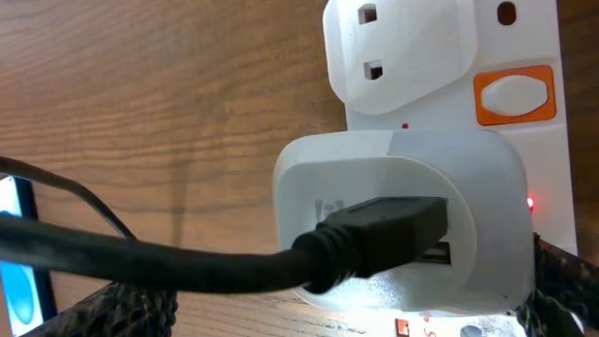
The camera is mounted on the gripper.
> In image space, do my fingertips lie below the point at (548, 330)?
No
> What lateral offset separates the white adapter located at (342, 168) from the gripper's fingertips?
0.4 centimetres right
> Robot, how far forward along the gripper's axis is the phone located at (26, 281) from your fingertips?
Approximately 14.2 centimetres
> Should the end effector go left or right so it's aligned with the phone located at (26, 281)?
Left
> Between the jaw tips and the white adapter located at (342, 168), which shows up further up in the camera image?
The white adapter located at (342, 168)
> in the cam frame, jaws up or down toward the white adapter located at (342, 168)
Up
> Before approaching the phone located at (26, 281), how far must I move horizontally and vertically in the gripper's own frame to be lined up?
25.9 centimetres left, 14.7 centimetres down
